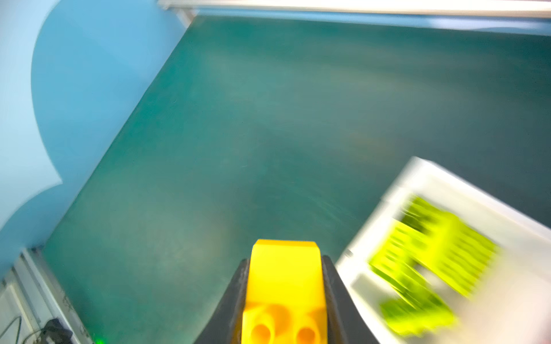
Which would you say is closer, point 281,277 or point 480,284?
point 281,277

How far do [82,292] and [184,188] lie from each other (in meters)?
0.276

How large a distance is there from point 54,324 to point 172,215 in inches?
11.42

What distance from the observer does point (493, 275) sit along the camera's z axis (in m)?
0.188

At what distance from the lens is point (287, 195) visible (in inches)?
12.70

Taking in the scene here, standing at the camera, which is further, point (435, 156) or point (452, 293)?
point (435, 156)

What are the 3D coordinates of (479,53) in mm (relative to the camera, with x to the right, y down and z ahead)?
(323, -155, 305)

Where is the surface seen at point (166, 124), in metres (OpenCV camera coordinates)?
(-0.271, -0.078, 0.476)

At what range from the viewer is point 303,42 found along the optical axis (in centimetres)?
42.9

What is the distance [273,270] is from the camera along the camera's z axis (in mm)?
76

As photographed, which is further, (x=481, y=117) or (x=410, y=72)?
(x=410, y=72)

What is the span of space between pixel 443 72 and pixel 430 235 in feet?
0.818

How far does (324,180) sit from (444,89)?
9.07 inches

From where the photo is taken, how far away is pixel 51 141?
44.7 cm

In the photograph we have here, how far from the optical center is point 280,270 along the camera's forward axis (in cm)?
7.6

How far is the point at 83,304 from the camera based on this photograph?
1.221 feet

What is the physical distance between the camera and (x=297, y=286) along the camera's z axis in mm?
73

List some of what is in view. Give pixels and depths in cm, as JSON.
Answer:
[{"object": "single yellow brick", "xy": [285, 277], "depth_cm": 7.4}]
